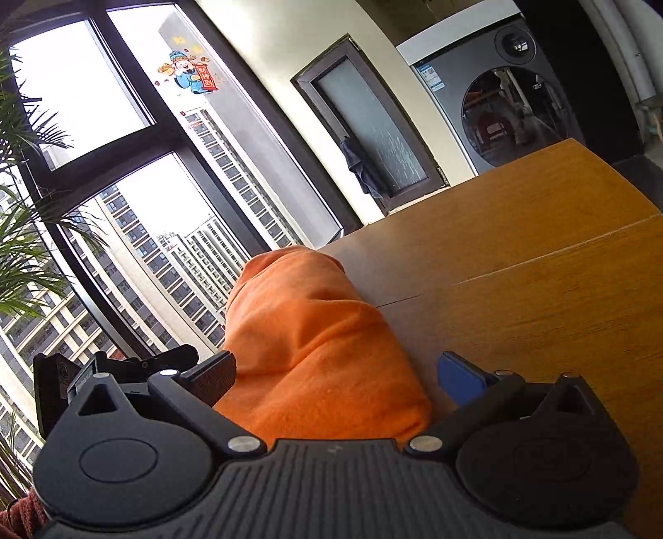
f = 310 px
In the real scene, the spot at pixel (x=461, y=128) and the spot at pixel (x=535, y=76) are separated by 0.47m, point to point.
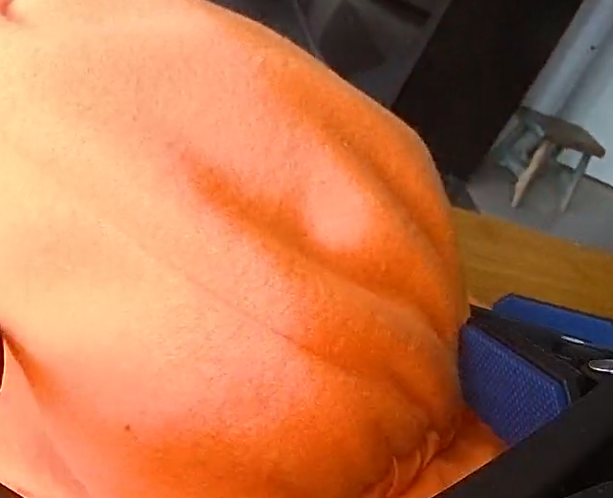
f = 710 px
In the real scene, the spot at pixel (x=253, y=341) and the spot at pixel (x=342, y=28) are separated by 1.46m, point to point.
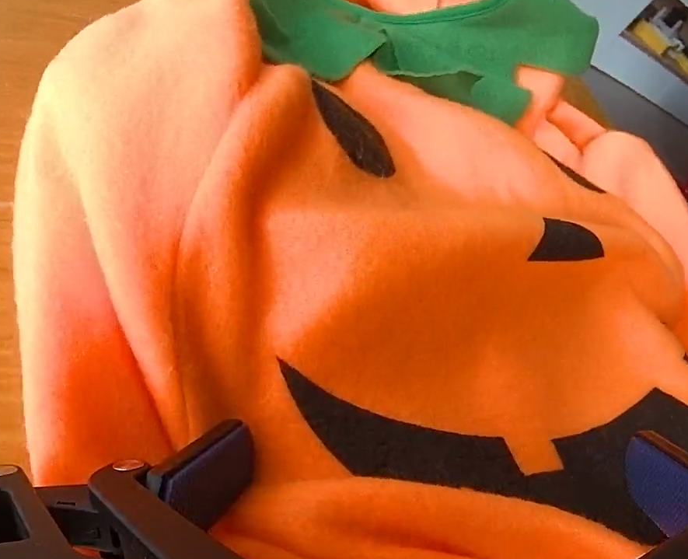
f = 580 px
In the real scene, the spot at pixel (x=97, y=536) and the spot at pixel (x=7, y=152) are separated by 0.16m, point to point.
